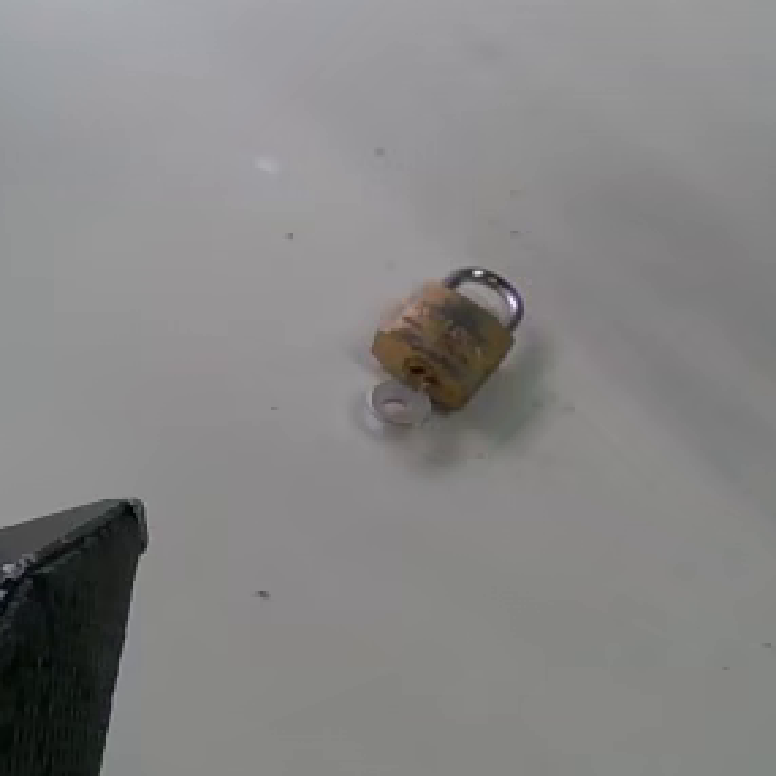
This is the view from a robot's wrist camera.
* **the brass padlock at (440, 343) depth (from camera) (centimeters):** 22.5
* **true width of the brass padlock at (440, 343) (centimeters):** 2.3
